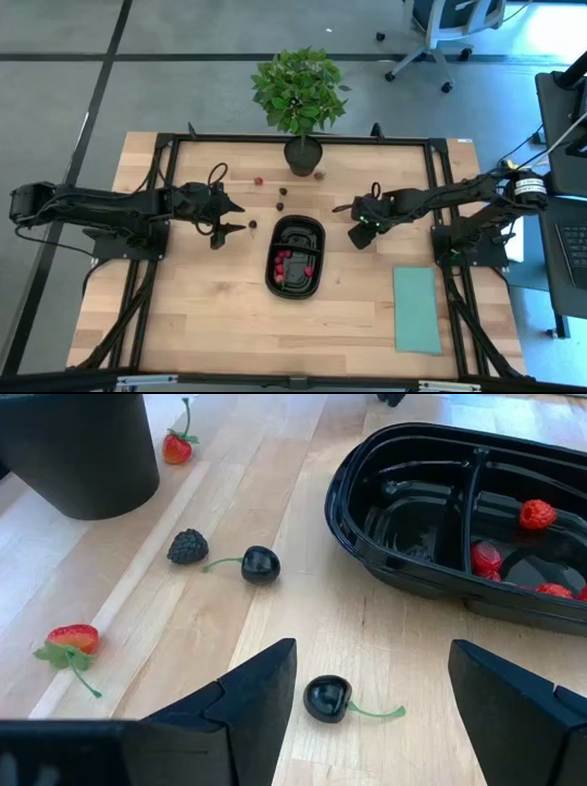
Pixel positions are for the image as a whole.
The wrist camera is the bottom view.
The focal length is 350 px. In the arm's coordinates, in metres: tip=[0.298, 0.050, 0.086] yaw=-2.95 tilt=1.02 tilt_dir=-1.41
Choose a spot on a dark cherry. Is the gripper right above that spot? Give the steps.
Dark cherry: at (326, 696)
Spot straight below the gripper: (355, 742)
Offset right in the picture ≈ -0.016 m
Offset up in the picture ≈ 0.017 m
Picture right, in the arm's axes = (cos(yaw), sin(yaw)) = (cos(-2.95), sin(-2.95)) = (-0.982, -0.190)
Picture up, in the arm's axes = (-sin(yaw), cos(yaw)) = (0.190, -0.982)
Move = offset right * picture right + offset up * picture up = -0.016 * (-0.982, -0.190) + 0.017 * (0.190, -0.982) = (0.019, -0.014) m
Target = tip + move = (0.298, 0.050) + (0.019, -0.014) = (0.317, 0.036) m
Distance to move = sqrt(0.019^2 + (-0.014)^2) = 0.024 m
Lined up (within 0.02 m)? 0.024 >= 0.02, so no
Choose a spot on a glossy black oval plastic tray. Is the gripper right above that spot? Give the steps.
Glossy black oval plastic tray: at (428, 585)
Spot straight below the gripper: (355, 742)
Offset right in the picture ≈ 0.041 m
Offset up in the picture ≈ 0.076 m
Picture right, in the arm's axes = (cos(yaw), sin(yaw)) = (cos(-2.95), sin(-2.95)) = (-0.982, -0.190)
Picture up, in the arm's axes = (-sin(yaw), cos(yaw)) = (0.190, -0.982)
Move = offset right * picture right + offset up * picture up = 0.041 * (-0.982, -0.190) + 0.076 * (0.190, -0.982) = (-0.026, -0.082) m
Target = tip + move = (0.298, 0.050) + (-0.026, -0.082) = (0.272, -0.032) m
Distance to move = sqrt((-0.026)^2 + (-0.082)^2) = 0.086 m
Lined up (within 0.02 m)? 0.086 >= 0.02, so no
